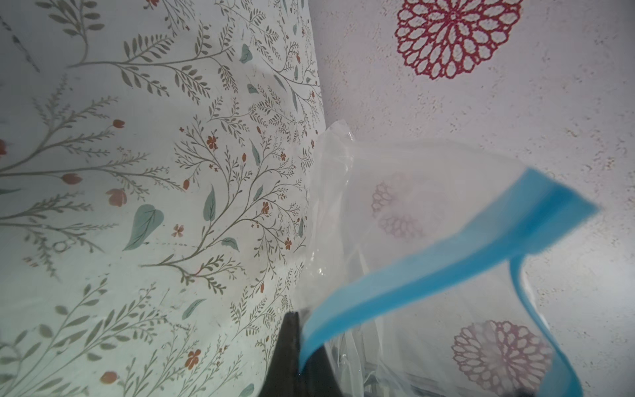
1. What's the camera depth reading for pixel column 155, row 264? Measure in cm.
Its depth is about 16.8 cm.
2. Does pixel column 308, row 374 or pixel column 212, row 204 sit farther from the camera?
Pixel column 212, row 204 is farther.
3. How much distance separates the camera from pixel column 200, row 235? Measure in cm.
I'd say 20.4 cm.
